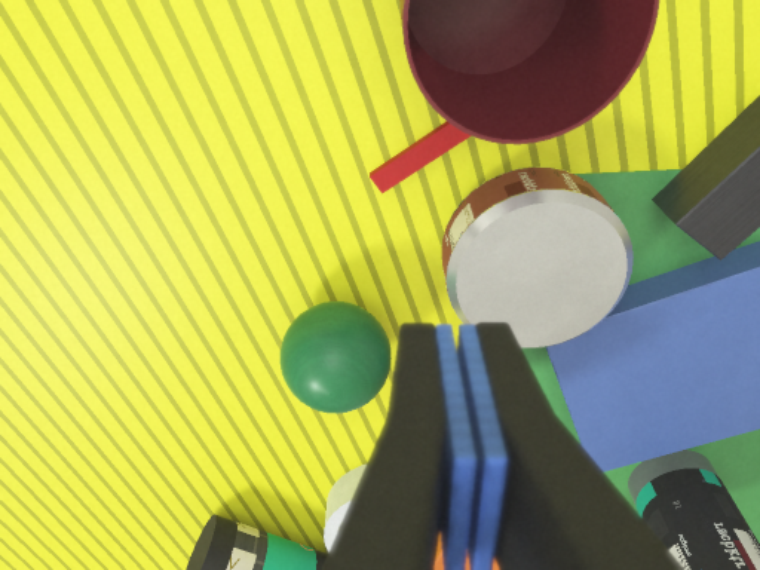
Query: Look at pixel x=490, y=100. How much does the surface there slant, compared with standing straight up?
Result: 1 degree
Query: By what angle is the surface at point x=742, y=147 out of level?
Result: 90 degrees
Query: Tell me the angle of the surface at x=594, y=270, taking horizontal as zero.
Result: 0 degrees
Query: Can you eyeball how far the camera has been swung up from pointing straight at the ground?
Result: 32 degrees
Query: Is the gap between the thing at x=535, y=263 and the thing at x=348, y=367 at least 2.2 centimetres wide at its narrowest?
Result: yep
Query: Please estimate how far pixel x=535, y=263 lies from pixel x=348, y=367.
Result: 9.7 centimetres
